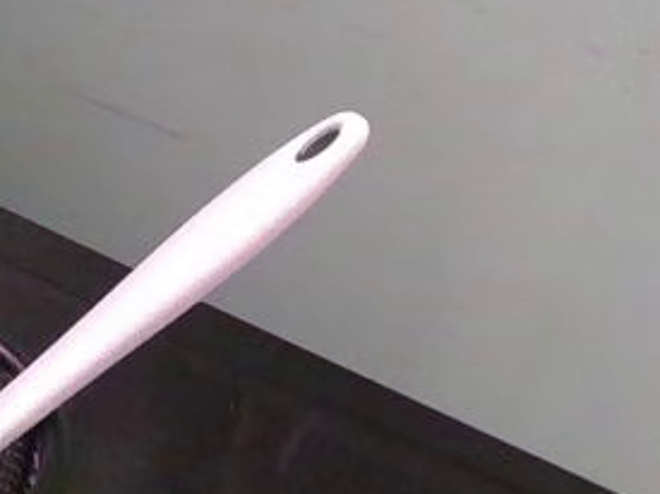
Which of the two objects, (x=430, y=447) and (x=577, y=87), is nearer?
(x=430, y=447)

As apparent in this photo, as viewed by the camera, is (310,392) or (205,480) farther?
(310,392)

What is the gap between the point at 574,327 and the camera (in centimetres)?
74.4

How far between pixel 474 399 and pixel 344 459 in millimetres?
430

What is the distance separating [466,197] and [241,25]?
213 millimetres

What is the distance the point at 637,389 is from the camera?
752 millimetres

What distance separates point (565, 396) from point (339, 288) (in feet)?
0.644

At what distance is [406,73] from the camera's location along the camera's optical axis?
694 mm

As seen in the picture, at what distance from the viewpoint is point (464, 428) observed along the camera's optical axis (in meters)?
0.423

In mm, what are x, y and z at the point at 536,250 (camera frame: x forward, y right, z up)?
(726, 152, -3)

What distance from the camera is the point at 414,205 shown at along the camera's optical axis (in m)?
0.733

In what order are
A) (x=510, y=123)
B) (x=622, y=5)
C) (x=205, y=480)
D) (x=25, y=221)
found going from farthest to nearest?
(x=510, y=123), (x=622, y=5), (x=25, y=221), (x=205, y=480)

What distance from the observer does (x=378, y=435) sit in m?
0.395

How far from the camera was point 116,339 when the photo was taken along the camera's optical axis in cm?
17.8

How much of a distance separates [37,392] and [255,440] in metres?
0.197

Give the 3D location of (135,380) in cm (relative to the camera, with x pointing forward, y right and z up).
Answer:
(37.6, -7.9, -5.4)

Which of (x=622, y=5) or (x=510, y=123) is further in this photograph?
(x=510, y=123)

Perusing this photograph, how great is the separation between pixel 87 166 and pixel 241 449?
1.567 ft

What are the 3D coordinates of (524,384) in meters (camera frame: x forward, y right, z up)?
(0.774, 0.153, -0.110)

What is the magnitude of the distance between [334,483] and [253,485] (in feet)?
0.111

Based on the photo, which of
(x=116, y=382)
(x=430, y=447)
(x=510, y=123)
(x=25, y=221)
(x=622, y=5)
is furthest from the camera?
(x=510, y=123)

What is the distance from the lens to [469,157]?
2.324ft

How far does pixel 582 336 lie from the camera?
74.5 centimetres
